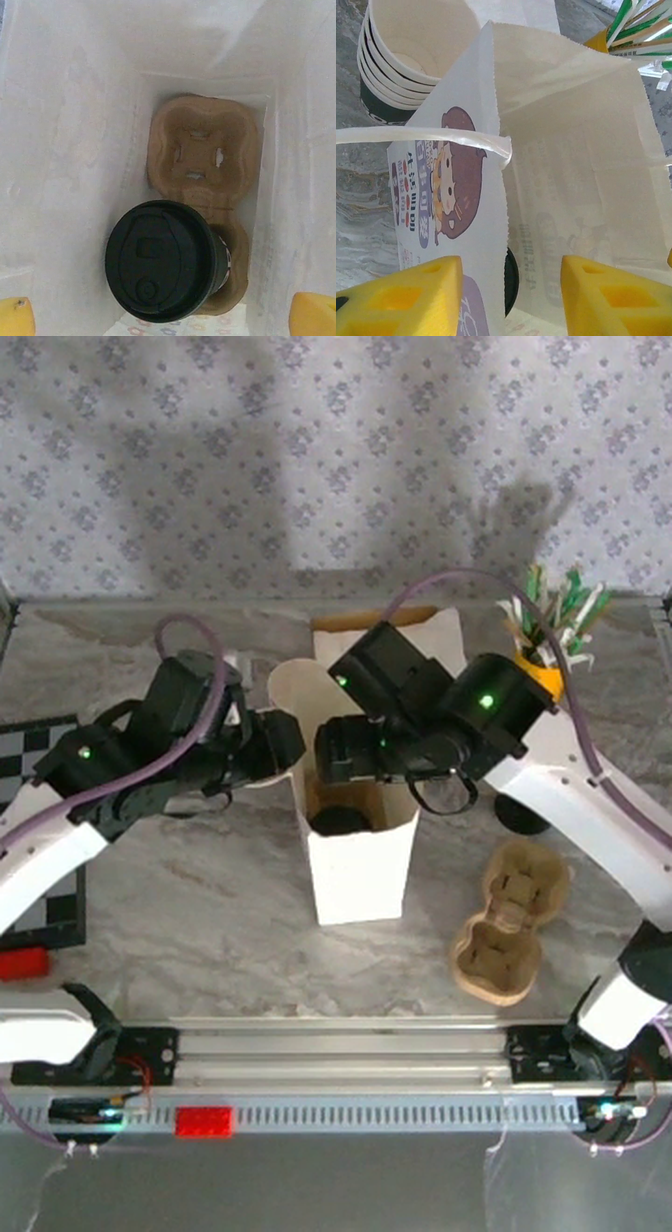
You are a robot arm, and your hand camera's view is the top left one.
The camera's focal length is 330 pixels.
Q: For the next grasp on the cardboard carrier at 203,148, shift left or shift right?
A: right
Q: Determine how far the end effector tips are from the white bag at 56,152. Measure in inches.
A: approximately 4.3 inches
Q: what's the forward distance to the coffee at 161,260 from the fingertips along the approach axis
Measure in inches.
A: approximately 4.5 inches
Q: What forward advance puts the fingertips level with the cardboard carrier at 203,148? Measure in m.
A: approximately 0.275 metres
